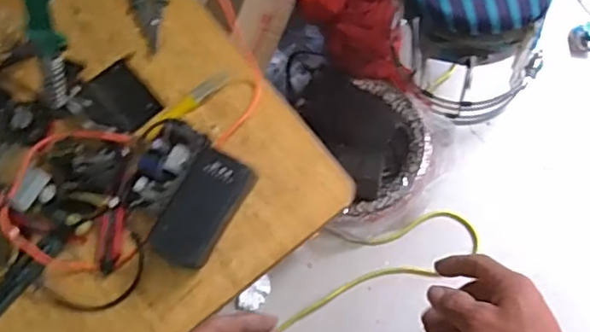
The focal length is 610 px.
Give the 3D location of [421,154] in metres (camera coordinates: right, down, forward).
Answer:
(0.286, -0.025, 1.322)

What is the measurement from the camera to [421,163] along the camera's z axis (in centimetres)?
132.1

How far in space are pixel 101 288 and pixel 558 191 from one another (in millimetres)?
1017

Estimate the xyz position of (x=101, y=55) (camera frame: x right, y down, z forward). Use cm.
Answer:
(-27.9, -16.6, 96.1)

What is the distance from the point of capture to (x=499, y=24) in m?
0.997

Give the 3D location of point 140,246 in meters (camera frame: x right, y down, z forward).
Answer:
(-0.201, 0.108, 0.871)

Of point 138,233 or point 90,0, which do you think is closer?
point 138,233

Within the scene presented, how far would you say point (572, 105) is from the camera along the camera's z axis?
1.348 metres

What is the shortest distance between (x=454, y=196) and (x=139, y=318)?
2.780ft

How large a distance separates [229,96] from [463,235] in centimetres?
67.4

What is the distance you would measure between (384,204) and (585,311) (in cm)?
55.2

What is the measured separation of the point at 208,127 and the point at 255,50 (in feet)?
1.516

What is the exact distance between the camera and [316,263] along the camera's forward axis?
1.378m

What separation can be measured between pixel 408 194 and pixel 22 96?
751 mm

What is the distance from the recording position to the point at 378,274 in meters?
1.340

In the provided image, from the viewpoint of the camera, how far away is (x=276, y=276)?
1.385 m

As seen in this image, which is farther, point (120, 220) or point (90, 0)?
point (90, 0)

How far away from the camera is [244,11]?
49.82 inches

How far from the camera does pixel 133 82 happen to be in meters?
0.957

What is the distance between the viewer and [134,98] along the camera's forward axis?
37.25 inches
